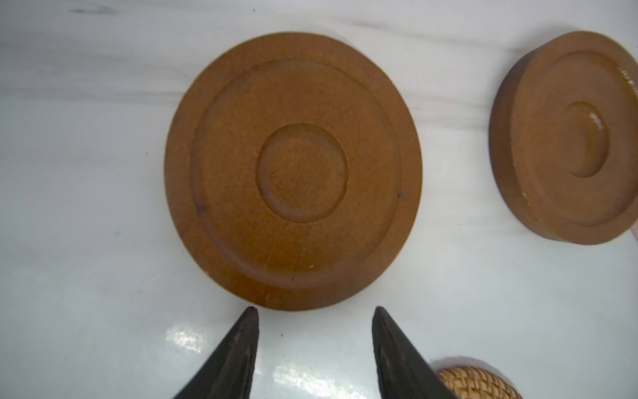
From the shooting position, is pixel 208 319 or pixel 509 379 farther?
pixel 509 379

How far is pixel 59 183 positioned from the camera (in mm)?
88

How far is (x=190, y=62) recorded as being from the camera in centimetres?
9.6

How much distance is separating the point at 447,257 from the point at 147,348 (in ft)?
0.482

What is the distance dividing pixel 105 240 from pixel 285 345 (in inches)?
3.45

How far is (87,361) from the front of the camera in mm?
91

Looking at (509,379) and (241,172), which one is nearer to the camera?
(241,172)

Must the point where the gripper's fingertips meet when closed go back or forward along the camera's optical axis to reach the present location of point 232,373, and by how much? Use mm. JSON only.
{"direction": "back", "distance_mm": 26}

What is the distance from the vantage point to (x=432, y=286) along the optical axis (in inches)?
4.66

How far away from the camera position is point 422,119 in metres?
0.115

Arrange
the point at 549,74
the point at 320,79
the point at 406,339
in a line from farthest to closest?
the point at 549,74 > the point at 320,79 > the point at 406,339

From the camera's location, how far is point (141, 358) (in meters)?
0.094

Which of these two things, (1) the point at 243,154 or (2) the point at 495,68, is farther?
(2) the point at 495,68

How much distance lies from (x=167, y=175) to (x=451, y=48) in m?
0.148

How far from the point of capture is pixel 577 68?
0.122m

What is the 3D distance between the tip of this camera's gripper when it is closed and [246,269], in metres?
0.036

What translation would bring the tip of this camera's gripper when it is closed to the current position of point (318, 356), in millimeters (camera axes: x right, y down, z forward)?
(2, 22, 14)

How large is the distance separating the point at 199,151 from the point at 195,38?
0.047 metres

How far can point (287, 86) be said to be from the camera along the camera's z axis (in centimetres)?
9.6

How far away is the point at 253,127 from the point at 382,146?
58 mm

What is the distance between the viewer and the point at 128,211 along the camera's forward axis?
9.3 centimetres

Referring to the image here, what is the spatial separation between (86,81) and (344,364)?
6.35 inches

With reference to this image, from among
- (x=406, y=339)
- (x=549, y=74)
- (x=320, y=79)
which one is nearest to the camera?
(x=406, y=339)

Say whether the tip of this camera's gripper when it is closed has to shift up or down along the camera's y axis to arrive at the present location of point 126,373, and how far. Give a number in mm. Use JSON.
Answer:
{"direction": "down", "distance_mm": 19}

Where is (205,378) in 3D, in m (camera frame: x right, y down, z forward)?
(-0.030, 0.047, 0.061)

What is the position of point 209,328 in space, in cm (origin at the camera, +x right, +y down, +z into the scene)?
(-4.7, 5.6, 9.9)

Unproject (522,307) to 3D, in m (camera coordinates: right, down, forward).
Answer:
(0.119, 0.061, 0.129)
